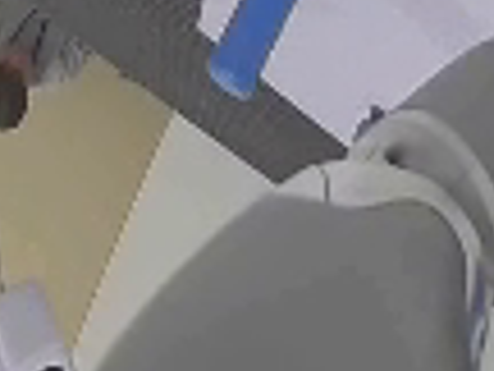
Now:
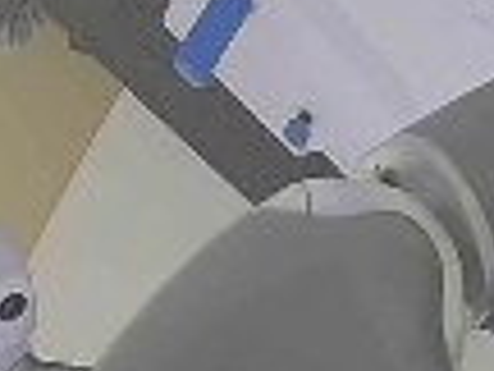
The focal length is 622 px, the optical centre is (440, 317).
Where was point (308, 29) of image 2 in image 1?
[380, 2]
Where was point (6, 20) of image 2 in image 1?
[54, 58]
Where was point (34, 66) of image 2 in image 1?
[83, 102]
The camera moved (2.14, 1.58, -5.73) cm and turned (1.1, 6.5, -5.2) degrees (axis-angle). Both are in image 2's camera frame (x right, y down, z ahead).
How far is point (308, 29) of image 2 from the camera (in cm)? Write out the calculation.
Match in image 1: (380, 2)
Lens distortion: too large to triangulate
Estimated depth ≈ 22.9 cm
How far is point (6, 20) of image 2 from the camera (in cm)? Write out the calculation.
Match in image 1: (54, 58)
Lens distortion: too large to triangulate
Estimated depth ≈ 224.1 cm
